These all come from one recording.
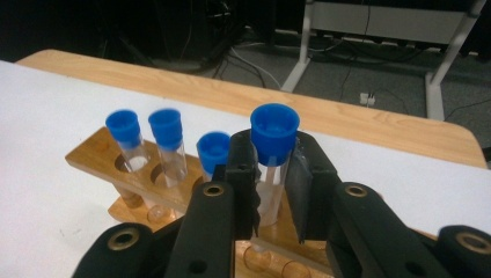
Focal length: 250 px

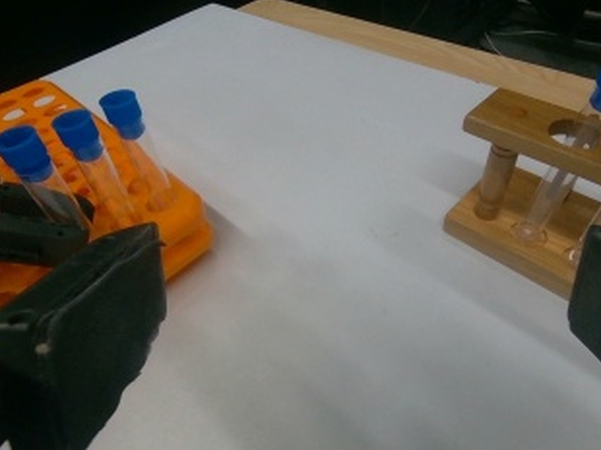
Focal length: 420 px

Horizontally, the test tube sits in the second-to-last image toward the left.
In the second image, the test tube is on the left.
